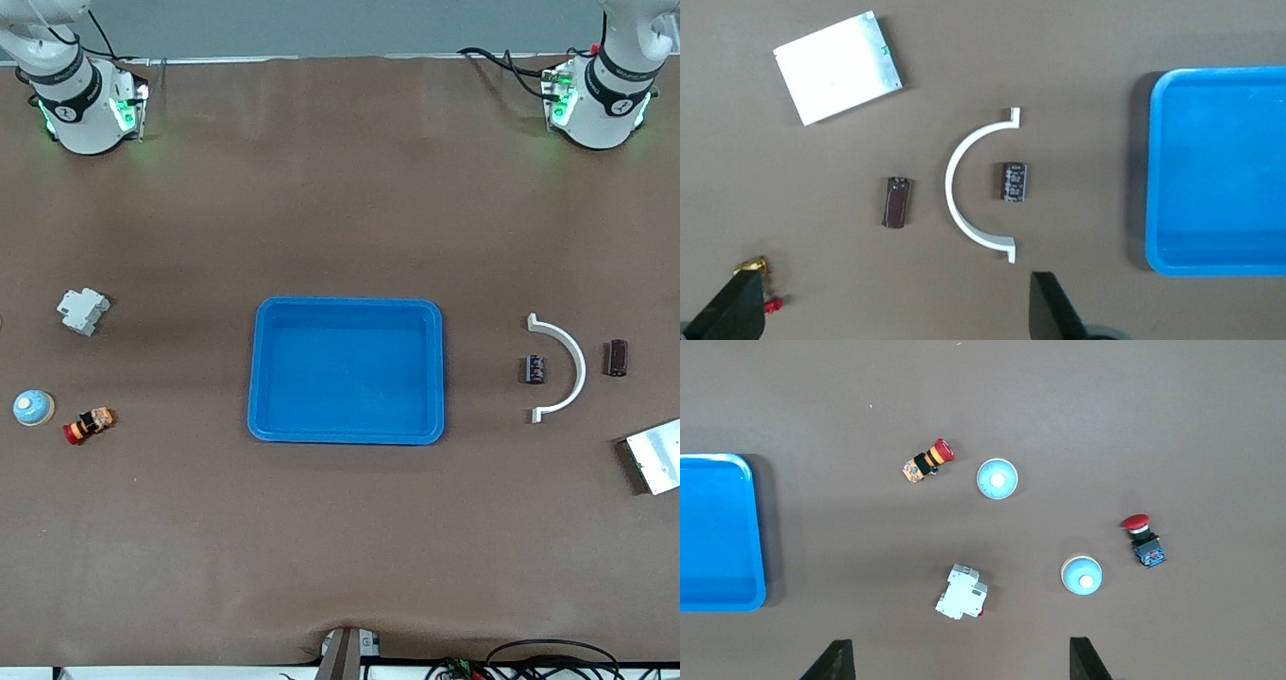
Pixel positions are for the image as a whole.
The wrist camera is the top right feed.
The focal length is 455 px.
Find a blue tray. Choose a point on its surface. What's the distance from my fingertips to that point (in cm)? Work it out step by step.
Where the fingertips would meet: pixel (896, 296), depth ≈ 16.4 cm
Blue tray: pixel (1167, 179), depth ≈ 58.7 cm
Ahead = object depth - fingertip depth = 58.7 - 16.4 = 42.3 cm
Right of the fingertips ≈ 32.6 cm
Down from the fingertips ≈ 0.8 cm
Total distance = √(ahead² + right² + down²) = √(42.3² + 32.6² + 0.8²) = 53.4 cm
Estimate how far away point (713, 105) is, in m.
0.590
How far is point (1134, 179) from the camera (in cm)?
59.1
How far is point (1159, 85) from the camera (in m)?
0.544
